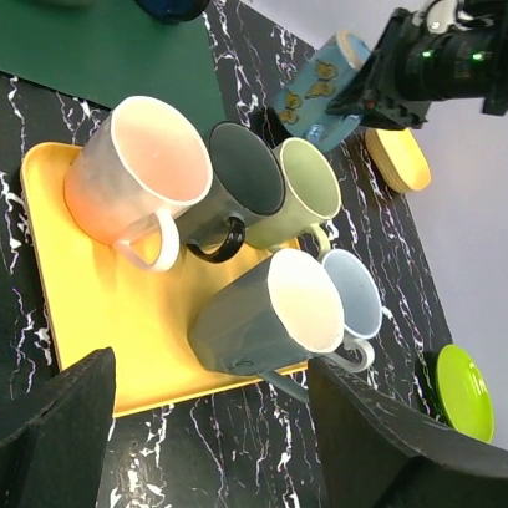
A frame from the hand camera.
**Would it be wrong to say the part of the yellow tray at pixel 123,308 is in the left half of the picture?
A: no
B: yes**
A

**When the handle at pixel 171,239 is dragged toward the photo's centre, which side of it leads, right or left?
A: left
B: right**
B

**When packing items in order from the camera's right side to its left side, would the gripper be packed before the mug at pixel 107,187?
A: yes
B: no**
A

**Which way should the gripper drift, left or right, to steer clear of the mug?
A: right
B: left**
A

**Should the operator aim the camera further right or left to push the handle out of the frame sooner?
A: right
B: left**
A

